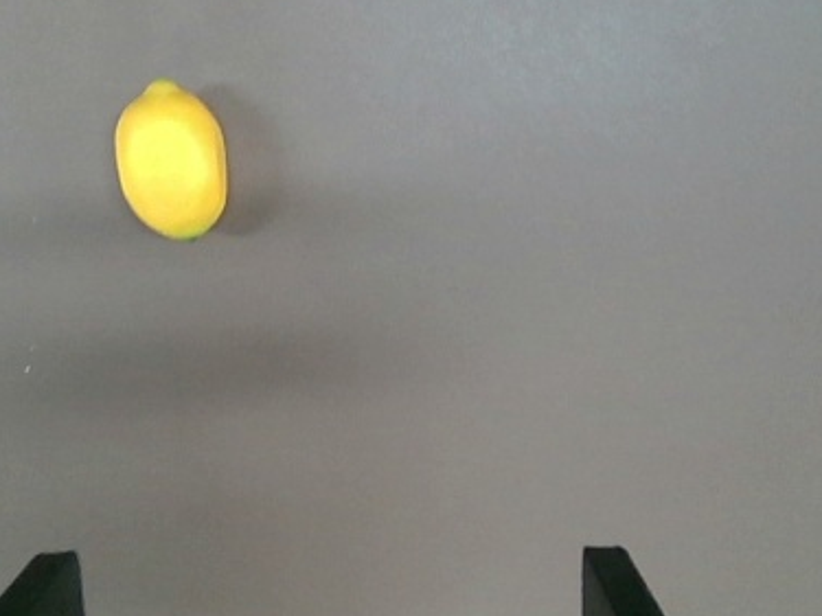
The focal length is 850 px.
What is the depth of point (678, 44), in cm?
50.7
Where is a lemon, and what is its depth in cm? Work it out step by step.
Location: (172, 154)
Endpoints: (161, 79), (181, 240)
Size in pixels = √((181 − 161)² + (240 − 79)²) = 162 px
True size ≈ 9.1 cm
Distance from the camera = focal length × true size ÷ size in pixels = 850 × 9.1 ÷ 162 = 47.7 cm
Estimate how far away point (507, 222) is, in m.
0.527
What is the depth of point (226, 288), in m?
0.536
